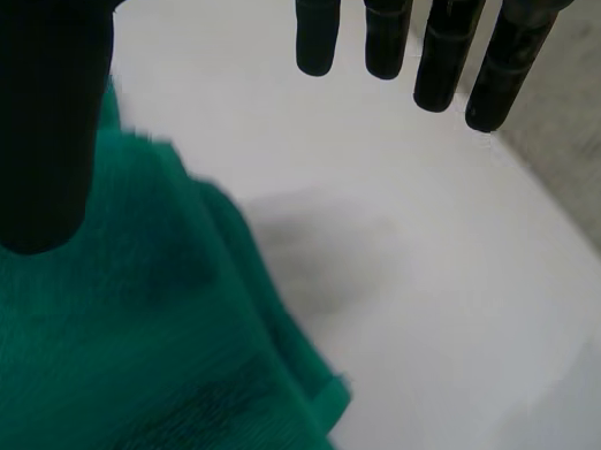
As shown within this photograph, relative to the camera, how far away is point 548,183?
0.579m

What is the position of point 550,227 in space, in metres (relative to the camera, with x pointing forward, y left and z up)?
(0.517, -0.288, -0.003)

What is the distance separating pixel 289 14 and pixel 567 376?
1.364ft

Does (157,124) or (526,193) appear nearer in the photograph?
(157,124)

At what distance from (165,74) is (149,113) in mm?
44

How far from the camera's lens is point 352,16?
1.852 ft

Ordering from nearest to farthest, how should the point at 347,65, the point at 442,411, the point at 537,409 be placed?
the point at 442,411, the point at 537,409, the point at 347,65

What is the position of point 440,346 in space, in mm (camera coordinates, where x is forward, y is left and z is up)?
(292, -90, -79)

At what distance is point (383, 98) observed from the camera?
0.467 meters

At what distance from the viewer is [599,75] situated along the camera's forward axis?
518 millimetres

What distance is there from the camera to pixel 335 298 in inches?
10.60

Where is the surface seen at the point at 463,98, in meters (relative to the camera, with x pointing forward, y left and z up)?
(0.615, -0.223, 0.173)

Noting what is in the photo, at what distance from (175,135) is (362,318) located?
0.518 feet

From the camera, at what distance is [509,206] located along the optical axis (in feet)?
1.581

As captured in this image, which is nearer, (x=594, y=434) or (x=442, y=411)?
(x=442, y=411)

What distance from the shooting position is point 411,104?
501 millimetres

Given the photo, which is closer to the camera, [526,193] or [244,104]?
[244,104]

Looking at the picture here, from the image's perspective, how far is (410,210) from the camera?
0.368 meters

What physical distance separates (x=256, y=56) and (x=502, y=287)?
0.281 metres

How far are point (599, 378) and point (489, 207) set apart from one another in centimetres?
17.6

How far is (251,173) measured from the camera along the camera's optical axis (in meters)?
0.293

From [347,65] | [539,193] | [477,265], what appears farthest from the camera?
[539,193]

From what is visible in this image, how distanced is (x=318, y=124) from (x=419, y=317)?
170 mm
